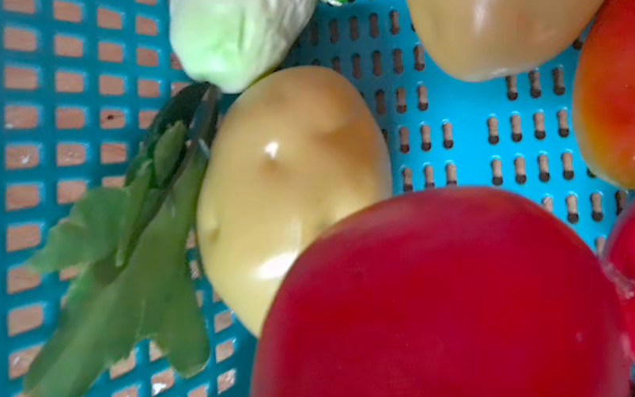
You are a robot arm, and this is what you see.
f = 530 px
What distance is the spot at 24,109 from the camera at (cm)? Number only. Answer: 17.8
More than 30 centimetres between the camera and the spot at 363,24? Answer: No.
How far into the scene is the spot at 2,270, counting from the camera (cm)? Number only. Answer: 17.3
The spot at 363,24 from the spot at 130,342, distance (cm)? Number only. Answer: 13.1
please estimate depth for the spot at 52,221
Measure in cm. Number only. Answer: 18.3
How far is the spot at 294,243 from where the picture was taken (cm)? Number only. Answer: 18.1
